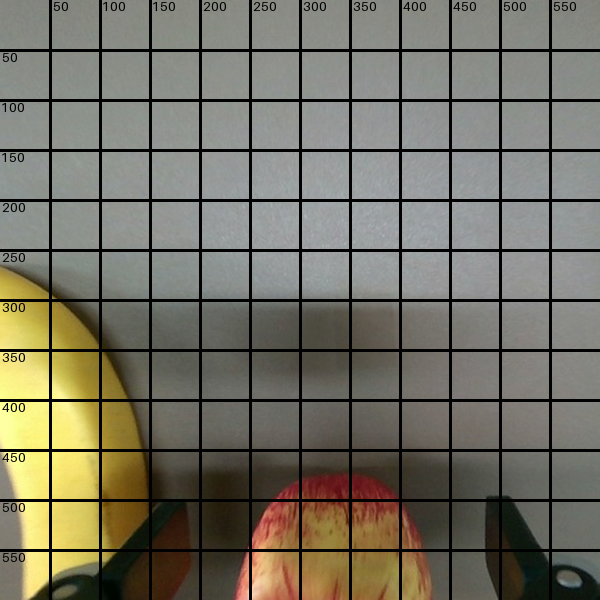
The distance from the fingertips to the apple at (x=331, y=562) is 0.016 meters.
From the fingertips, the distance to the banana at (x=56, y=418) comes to 0.100 meters.
